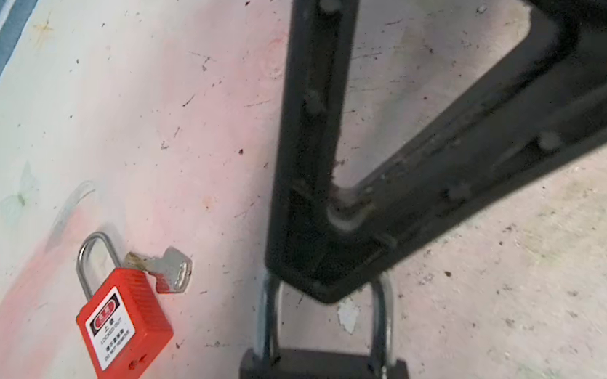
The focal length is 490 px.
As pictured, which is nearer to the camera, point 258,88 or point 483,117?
point 483,117

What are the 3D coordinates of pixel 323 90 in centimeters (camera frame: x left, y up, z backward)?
(-0.3, 1.4, -7.4)

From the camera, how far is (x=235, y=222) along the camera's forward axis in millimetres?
270

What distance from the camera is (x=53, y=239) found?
1.147ft

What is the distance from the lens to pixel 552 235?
188 millimetres

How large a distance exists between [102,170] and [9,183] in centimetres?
10.9

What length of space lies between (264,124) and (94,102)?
163mm

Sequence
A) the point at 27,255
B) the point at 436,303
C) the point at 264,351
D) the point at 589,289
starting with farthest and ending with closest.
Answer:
the point at 27,255 → the point at 436,303 → the point at 589,289 → the point at 264,351

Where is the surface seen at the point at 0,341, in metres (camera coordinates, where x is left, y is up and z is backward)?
(0.207, -0.095, -0.354)

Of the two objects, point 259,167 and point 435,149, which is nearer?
point 435,149

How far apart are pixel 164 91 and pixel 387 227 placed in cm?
27.4

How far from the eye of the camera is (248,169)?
0.898 ft

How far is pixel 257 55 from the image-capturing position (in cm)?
29.1

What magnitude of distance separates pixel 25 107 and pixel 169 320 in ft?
0.814

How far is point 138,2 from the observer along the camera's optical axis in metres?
0.368

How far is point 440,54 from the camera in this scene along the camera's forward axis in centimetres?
22.8

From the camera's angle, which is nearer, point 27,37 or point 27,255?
point 27,255

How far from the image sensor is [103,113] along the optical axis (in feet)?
1.166

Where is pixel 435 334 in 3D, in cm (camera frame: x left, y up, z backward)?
(-5.4, -5.4, -20.3)

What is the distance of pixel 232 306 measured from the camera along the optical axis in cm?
25.8

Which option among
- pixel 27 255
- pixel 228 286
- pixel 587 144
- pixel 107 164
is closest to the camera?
pixel 587 144

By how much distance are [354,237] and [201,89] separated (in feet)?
0.803
